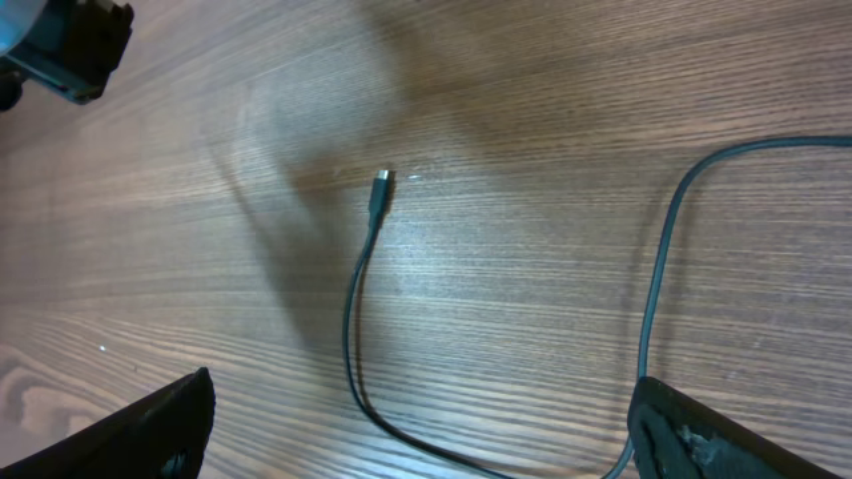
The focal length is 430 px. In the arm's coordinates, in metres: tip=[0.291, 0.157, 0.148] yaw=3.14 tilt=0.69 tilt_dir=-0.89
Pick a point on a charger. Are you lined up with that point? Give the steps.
Charger: pixel (378, 200)
Spot straight below the gripper: (558, 325)
Gap right in the image ≈ -0.115 m
Gap up in the image ≈ 0.078 m
Image right, in the arm's axes = (cos(yaw), sin(yaw)) = (cos(3.14), sin(3.14)) = (-1.000, 0.002)
Image up, in the arm's axes = (-sin(yaw), cos(yaw)) = (-0.002, -1.000)
Move = gap right × image right + gap up × image up = -0.115 × (-1.000, 0.002) + 0.078 × (-0.002, -1.000) = (0.115, -0.078) m
New position = tip + move = (0.291, 0.157) + (0.115, -0.078) = (0.406, 0.079) m
Length of the move = √(0.115² + (-0.078)²) = 0.139 m
Lined up (within 0.02 m)? 0.139 ≥ 0.02, so no
